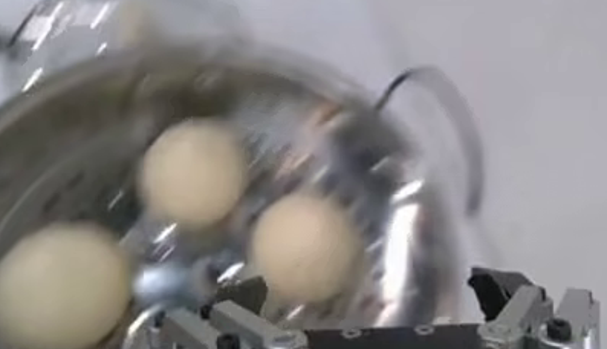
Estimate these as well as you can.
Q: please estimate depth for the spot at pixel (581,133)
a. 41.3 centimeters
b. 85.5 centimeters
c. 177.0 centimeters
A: a. 41.3 centimeters
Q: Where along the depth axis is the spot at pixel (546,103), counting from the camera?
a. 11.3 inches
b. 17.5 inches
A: b. 17.5 inches
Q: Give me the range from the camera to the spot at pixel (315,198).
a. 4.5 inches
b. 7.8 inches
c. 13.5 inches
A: c. 13.5 inches
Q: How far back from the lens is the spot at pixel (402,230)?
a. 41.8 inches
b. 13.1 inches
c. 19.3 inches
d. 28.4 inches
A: b. 13.1 inches
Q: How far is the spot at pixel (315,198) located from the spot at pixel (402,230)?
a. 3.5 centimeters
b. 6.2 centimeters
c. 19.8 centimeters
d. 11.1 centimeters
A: b. 6.2 centimeters
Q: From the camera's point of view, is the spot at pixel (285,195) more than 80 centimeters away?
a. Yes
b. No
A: b. No
